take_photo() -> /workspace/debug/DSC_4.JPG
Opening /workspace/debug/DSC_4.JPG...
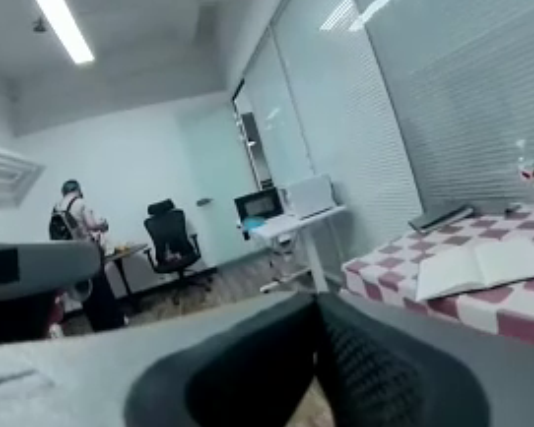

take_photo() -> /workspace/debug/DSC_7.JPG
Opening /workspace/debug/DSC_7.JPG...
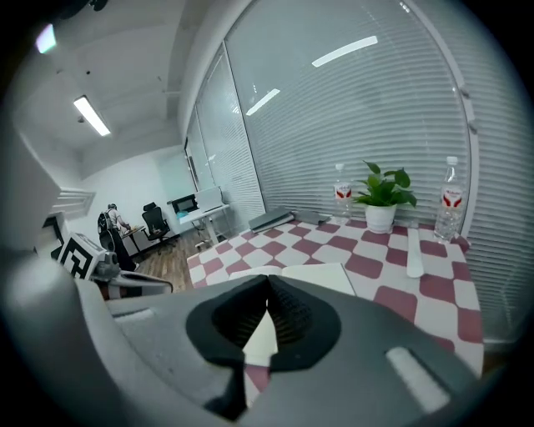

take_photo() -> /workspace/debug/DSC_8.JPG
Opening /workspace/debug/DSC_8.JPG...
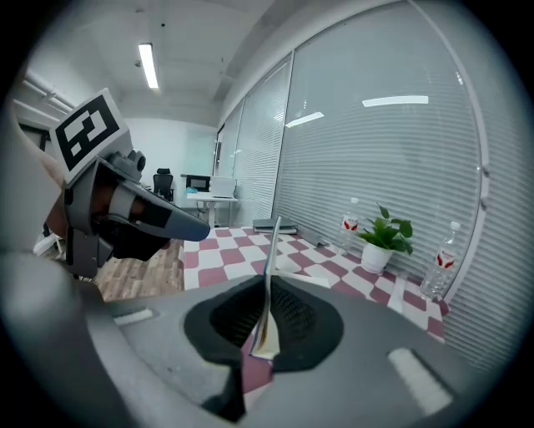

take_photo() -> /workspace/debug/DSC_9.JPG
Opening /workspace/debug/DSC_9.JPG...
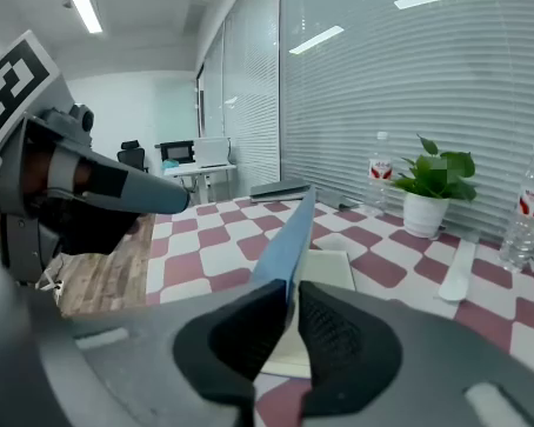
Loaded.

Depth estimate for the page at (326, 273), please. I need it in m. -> Approximately 0.26 metres.
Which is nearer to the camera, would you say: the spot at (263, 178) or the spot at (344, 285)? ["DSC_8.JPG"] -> The closer one is the spot at (344, 285).
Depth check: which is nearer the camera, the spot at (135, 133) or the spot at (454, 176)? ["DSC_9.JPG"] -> The spot at (454, 176), by the look of it.
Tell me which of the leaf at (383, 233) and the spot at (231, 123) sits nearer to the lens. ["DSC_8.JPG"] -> It looks like the leaf at (383, 233) is nearer.
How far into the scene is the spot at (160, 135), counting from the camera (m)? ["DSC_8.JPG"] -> Roughly 2.45 metres from the viewpoint.
